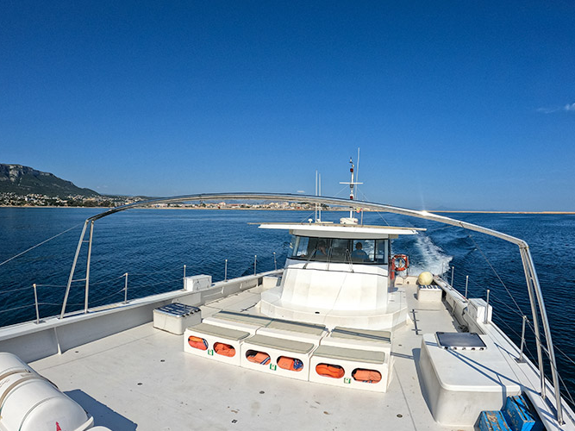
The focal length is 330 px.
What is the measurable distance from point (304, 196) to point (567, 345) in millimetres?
13310

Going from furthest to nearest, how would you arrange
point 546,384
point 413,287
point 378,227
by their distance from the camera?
1. point 413,287
2. point 378,227
3. point 546,384

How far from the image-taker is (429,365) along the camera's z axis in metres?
5.19

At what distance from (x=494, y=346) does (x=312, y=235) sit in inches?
188

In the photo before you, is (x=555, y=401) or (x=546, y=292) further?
(x=546, y=292)

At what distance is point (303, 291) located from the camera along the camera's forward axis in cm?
864

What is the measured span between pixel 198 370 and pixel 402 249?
30.8 metres

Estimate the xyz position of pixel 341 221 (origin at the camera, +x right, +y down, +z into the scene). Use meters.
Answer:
(1.62, 0.18, 9.78)

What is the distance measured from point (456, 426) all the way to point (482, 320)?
374cm

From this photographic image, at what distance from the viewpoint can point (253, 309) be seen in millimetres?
9338

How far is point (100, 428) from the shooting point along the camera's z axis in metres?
3.40

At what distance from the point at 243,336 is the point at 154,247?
33.6m

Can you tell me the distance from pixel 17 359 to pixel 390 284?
9.02 m

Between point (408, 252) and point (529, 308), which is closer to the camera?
point (529, 308)

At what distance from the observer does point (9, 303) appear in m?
17.5

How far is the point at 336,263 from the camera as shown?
871 cm

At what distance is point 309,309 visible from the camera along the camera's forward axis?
8328 mm

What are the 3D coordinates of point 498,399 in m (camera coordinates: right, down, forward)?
(2.84, 2.48, 4.37)

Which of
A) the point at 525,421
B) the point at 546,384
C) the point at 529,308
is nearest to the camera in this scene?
the point at 525,421

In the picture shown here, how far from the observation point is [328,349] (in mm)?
5712

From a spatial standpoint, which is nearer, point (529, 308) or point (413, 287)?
point (413, 287)

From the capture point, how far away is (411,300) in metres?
11.0

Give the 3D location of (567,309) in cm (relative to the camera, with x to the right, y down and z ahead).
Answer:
(1467, 491, 1686)
